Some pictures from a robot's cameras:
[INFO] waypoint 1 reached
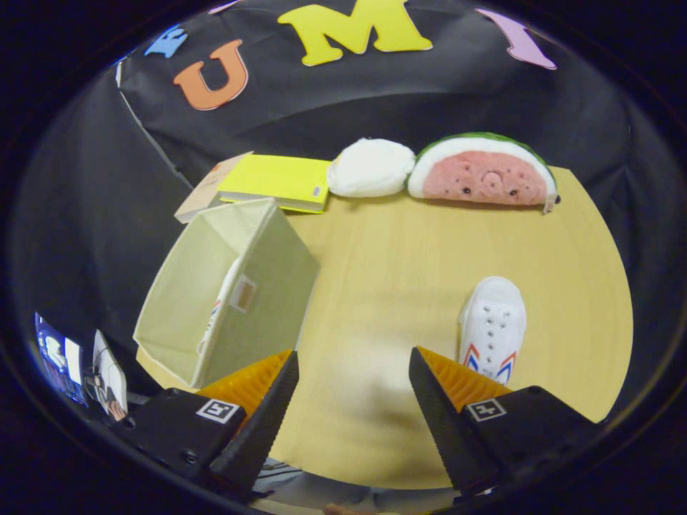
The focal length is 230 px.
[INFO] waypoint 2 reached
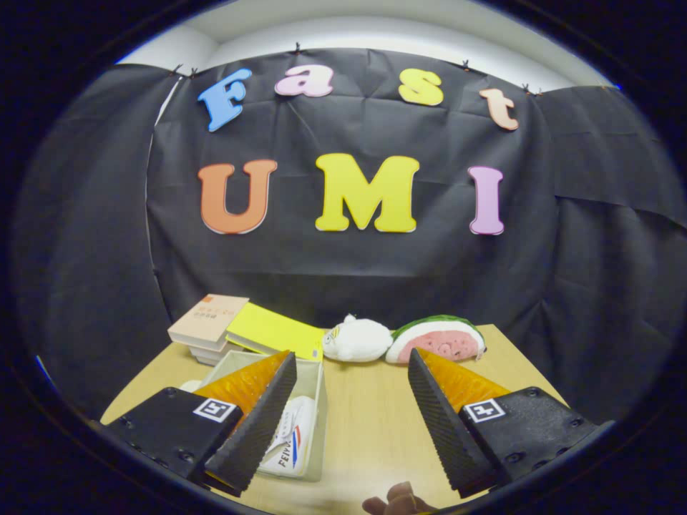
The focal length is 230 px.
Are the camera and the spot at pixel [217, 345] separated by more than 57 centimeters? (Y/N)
N
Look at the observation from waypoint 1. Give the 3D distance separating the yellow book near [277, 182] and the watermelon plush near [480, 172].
41.3 centimeters
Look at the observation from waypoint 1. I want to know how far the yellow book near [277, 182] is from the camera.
48.2 centimeters
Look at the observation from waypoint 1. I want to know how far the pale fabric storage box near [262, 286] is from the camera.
25.5 centimeters
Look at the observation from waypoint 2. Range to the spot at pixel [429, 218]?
70.4 centimeters
